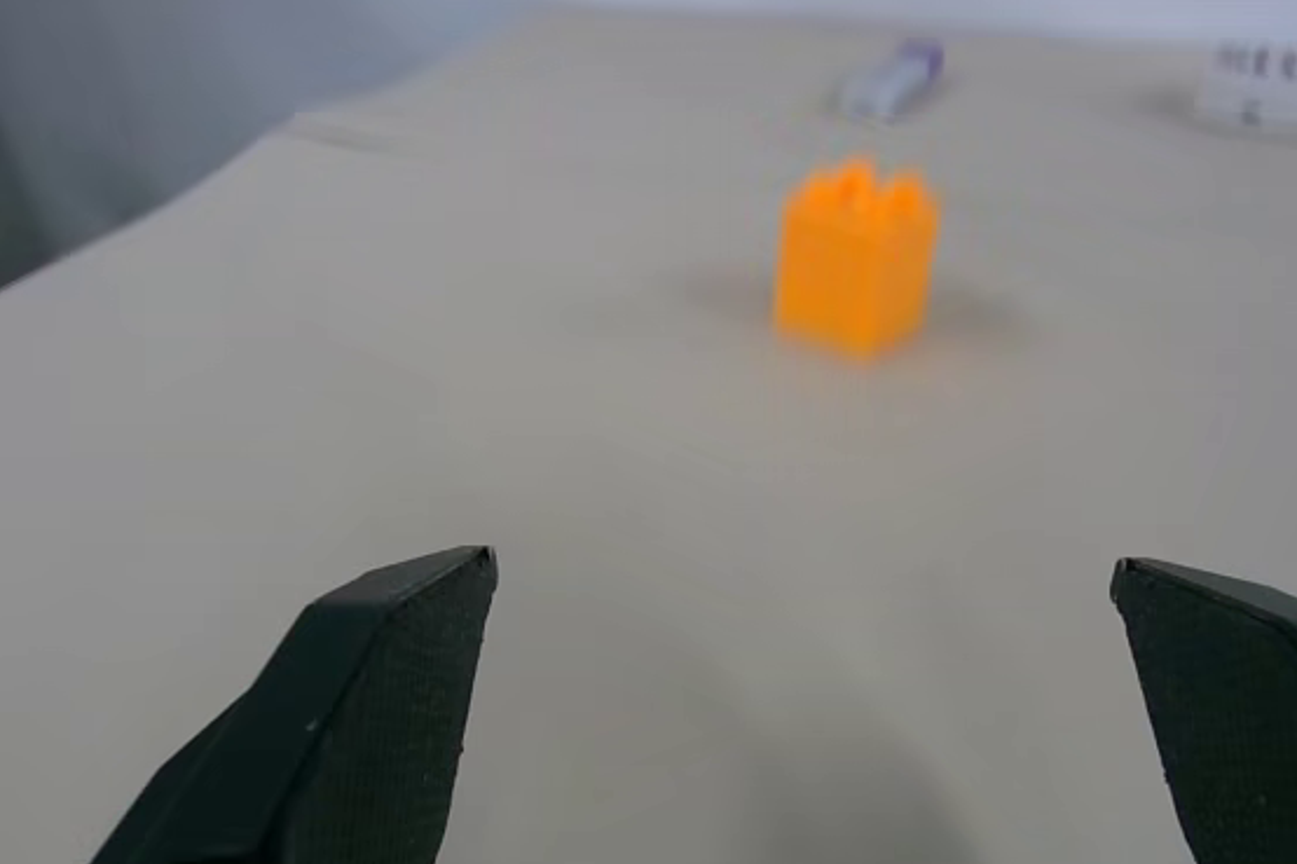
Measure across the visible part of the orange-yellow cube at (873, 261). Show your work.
Physical size: about 4.1 cm
Endpoints: (780, 246), (930, 271)
Size in pixels = sqrt((930 - 780)^2 + (271 - 246)^2) = 152 px
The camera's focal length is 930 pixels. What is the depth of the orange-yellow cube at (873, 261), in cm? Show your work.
Distance from the camera = focal length * physical size / size in pixels = 930 * 4.1 / 152 = 25.1 cm
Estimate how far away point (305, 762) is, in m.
0.061
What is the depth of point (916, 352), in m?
0.246
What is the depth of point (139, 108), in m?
0.827
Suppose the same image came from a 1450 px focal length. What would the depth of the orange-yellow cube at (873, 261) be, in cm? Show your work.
Distance from the camera = focal length * physical size / size in pixels = 1450 * 4.1 / 152 = 39.1 cm
